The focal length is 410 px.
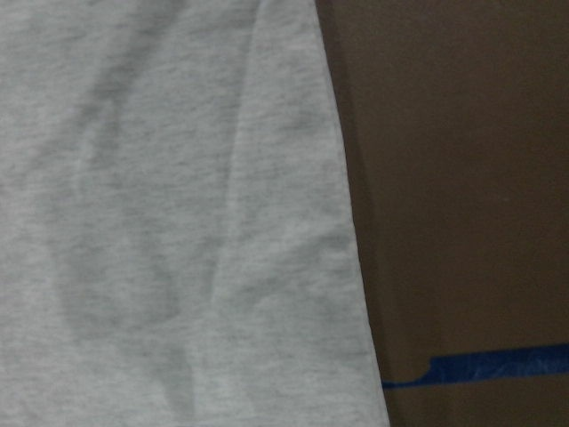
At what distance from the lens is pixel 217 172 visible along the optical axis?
15.0 centimetres

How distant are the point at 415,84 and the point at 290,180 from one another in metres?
0.05

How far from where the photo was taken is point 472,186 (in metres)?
0.14

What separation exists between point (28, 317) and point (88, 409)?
4.4 cm

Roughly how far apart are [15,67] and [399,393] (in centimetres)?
18.9

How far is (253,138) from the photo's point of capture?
147mm

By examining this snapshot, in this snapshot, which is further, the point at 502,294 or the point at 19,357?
the point at 19,357

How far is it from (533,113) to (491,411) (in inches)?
4.01

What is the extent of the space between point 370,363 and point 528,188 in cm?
8.0

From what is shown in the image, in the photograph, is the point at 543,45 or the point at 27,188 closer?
the point at 543,45

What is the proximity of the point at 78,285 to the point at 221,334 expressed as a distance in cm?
6.0

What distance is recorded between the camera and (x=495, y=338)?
0.14 meters

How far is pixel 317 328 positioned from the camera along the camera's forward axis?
0.15 m

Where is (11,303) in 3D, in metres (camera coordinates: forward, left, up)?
(0.165, 0.111, -0.037)

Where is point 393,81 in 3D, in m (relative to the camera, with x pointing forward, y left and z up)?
(0.139, -0.037, 0.044)

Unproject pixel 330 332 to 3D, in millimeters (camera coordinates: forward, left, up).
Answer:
(147, -16, -43)

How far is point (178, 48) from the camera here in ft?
0.49

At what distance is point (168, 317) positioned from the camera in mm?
156

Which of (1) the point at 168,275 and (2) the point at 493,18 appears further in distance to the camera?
(1) the point at 168,275

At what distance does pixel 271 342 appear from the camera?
0.15 metres

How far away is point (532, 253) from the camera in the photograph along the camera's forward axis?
0.447ft
